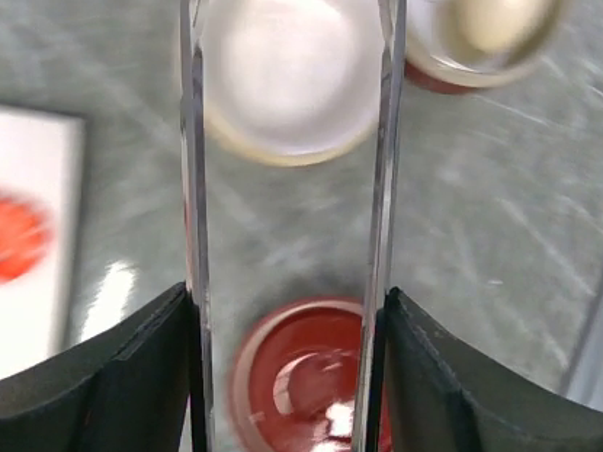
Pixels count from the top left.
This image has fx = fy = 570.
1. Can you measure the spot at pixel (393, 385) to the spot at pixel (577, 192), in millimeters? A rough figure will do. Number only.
319
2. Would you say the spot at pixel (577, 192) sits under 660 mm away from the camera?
yes
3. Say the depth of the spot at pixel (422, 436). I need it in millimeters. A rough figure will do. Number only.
94
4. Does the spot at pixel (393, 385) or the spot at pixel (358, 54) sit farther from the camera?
spot at pixel (358, 54)
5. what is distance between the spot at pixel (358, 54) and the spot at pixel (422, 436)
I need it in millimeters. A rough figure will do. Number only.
280
